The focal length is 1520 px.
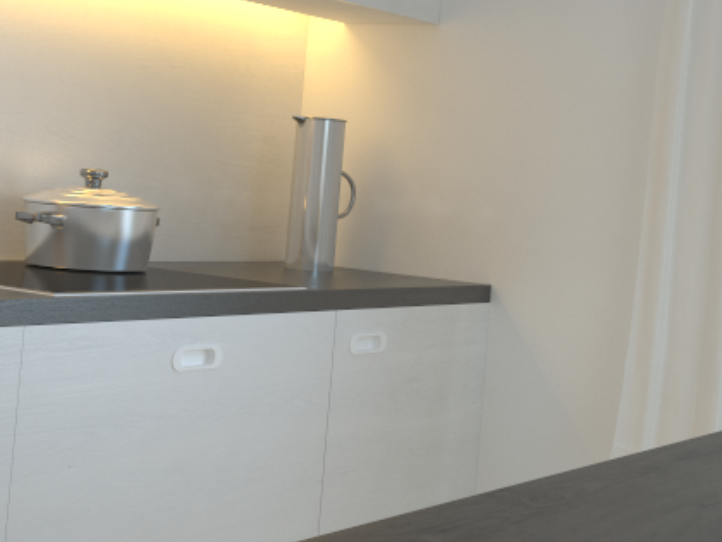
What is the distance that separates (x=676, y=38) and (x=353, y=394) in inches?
39.5

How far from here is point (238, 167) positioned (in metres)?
3.65

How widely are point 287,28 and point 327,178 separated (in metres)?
0.45

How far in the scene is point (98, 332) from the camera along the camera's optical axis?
249 centimetres

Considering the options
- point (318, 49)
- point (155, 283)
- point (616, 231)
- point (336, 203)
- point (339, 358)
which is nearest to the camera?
point (155, 283)

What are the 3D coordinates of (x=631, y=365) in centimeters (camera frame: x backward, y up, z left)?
(-322, -20, -57)

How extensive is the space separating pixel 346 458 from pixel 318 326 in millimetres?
300

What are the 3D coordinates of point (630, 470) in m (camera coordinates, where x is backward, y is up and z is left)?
(-1.26, -0.16, -0.22)

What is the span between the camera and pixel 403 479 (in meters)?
3.28

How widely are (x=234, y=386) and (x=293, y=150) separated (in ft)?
3.75

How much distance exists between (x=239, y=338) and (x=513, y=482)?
0.96 m

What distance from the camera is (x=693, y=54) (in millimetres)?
3155

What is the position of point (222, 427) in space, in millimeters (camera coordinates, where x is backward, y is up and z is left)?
(-2775, -276, 244)

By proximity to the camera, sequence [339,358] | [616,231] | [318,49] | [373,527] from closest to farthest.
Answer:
1. [373,527]
2. [339,358]
3. [616,231]
4. [318,49]

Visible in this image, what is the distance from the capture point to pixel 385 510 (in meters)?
3.24

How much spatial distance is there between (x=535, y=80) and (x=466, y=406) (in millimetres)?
758

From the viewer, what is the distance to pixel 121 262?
2.96 metres

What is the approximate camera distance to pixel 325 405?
3.02m

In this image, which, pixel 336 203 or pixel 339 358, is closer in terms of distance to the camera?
pixel 339 358

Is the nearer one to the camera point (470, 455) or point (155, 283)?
point (155, 283)

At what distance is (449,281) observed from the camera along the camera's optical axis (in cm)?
352

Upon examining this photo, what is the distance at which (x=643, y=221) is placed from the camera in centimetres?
322

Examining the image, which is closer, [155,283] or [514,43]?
[155,283]
